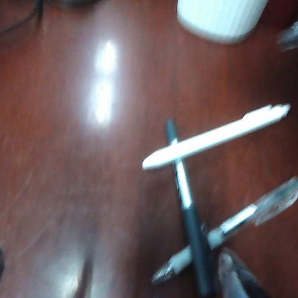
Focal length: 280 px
**In image terms, is the black pen @ x=187, y=210 left of the end effector?
[a] No [b] Yes**
[a] No

**Is the black pen @ x=187, y=210 beyond where the jaws end up after a 0.06 m advance along their pointing direction?
[a] Yes [b] No**
[a] Yes

